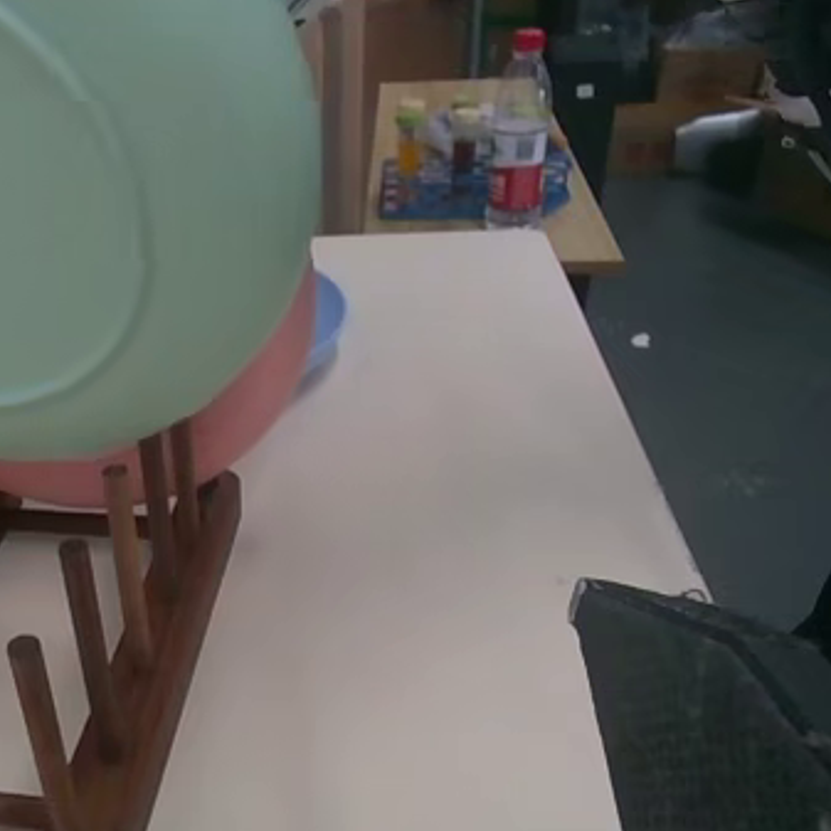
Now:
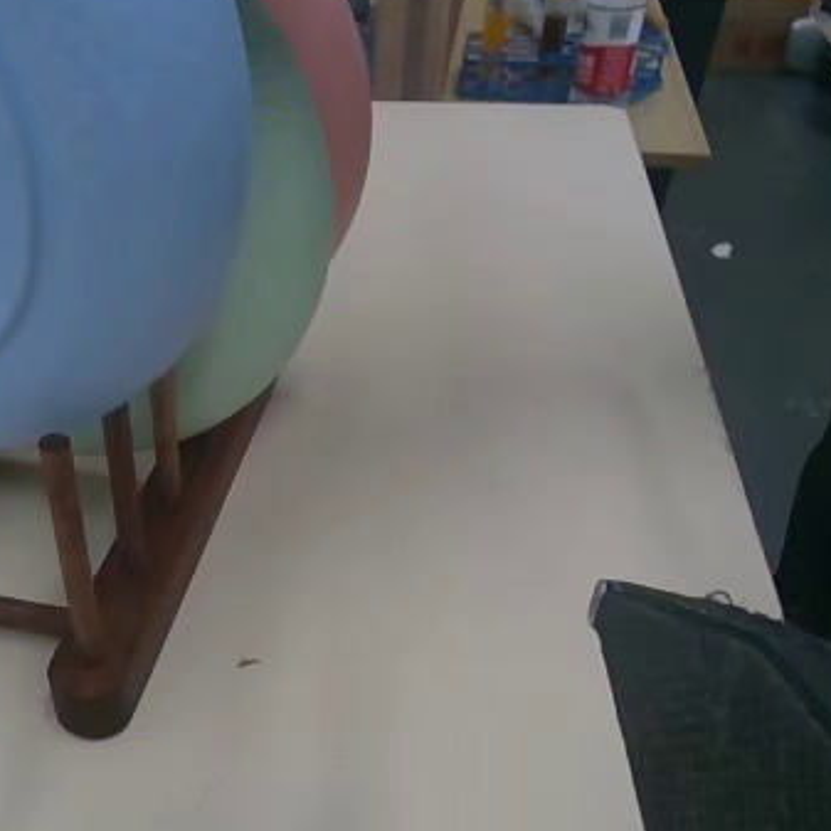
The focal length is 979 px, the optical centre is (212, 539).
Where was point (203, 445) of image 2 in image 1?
[170, 604]
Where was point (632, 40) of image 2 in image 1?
[538, 160]
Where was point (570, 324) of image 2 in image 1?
[523, 445]
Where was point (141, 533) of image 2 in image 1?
[115, 710]
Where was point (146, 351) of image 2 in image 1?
moved
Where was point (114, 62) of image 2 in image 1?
moved
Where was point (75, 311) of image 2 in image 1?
moved
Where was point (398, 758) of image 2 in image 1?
out of view
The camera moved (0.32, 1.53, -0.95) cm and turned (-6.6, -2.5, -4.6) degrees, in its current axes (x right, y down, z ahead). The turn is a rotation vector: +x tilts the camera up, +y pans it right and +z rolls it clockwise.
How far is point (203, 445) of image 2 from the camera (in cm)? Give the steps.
Same point in image 1: (170, 604)
Lens distortion: small
Corrected for the turn = (170, 604) rotated by (6.6, 2.5, 4.6) degrees = (212, 489)
Shift in y = 489 - 445 = 44 px
Pixels from centre = 489 - 539 = -50 px
Depth = (focal length * move down - pixels from centre * move ahead) / shift = (979 * 1.53 - (-50) * (-0.95)) / 44 = (1497.87 - 47.5) / 44 = 1450.37 / 44 = 33.0 cm
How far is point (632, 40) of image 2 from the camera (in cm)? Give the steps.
Same point in image 1: (538, 160)
Lens distortion: too large to triangulate
Estimated depth ≈ 94.7 cm
